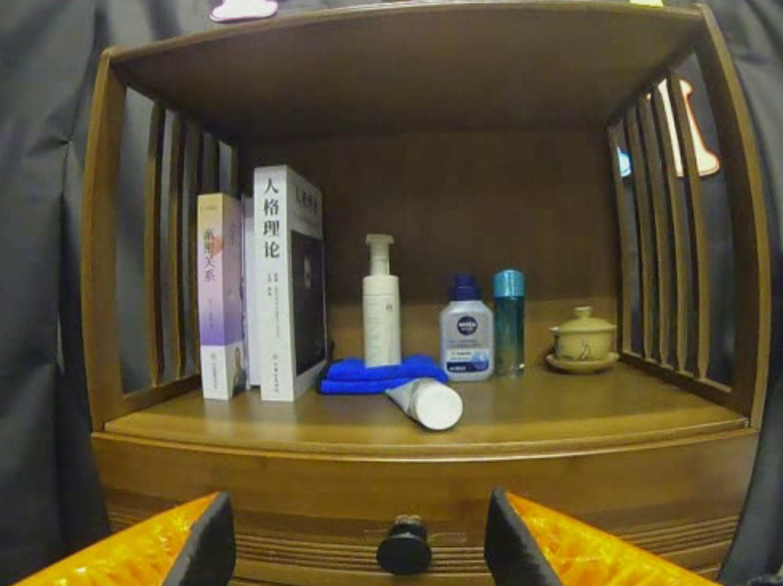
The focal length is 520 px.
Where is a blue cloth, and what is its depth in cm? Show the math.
Position in the image: (351, 380)
Opposite edges: (320, 379), (443, 370)
Apparent size = √((443 - 320)² + (379 - 370)²) = 123 px
Actual size ≈ 13.0 cm
Distance from the camera = focal length × actual size / apparent size = 520 × 13.0 / 123 = 55.0 cm
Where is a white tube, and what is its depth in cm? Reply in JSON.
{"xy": [429, 404], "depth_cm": 38.5}
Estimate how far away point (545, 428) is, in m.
0.379
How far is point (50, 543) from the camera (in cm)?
76.4
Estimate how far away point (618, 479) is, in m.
0.323
